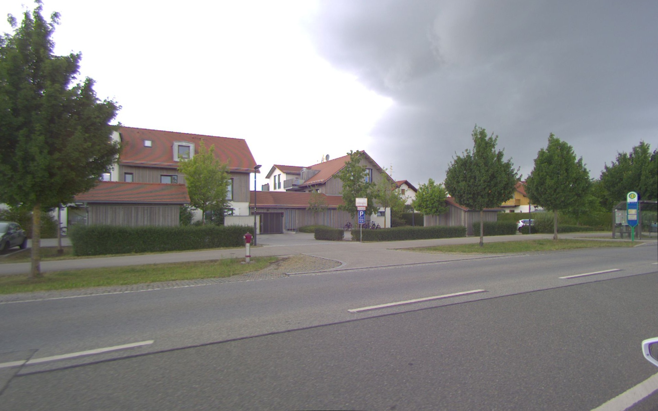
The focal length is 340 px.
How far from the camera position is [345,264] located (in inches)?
398

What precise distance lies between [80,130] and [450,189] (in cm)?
1706

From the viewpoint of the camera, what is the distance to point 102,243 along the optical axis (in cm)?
1518

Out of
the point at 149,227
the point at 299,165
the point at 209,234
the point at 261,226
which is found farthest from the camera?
the point at 299,165

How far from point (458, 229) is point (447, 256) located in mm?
15120

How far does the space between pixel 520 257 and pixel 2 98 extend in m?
15.6

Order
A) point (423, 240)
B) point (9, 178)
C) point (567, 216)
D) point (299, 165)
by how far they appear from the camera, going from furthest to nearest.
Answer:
point (299, 165) → point (567, 216) → point (423, 240) → point (9, 178)

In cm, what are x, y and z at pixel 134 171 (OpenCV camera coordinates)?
(-1718, -310, 2947)

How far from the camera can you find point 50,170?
8.77m

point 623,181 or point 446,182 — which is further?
point 623,181

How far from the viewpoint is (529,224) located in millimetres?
30987

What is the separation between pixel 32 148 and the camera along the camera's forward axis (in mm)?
7939

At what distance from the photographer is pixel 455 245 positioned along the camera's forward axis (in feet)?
60.2

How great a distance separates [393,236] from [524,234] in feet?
34.1

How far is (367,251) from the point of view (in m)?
15.0

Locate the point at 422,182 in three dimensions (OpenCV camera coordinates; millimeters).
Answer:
(8244, -2210, 30654)

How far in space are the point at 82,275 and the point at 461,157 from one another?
17461 millimetres

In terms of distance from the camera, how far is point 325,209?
127 feet

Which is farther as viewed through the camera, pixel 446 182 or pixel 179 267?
pixel 446 182

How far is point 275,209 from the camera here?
3583 cm

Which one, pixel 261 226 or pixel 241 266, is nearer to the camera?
pixel 241 266

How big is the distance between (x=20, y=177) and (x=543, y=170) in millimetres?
25554

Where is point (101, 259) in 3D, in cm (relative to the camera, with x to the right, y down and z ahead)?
(-897, 192, 1319)
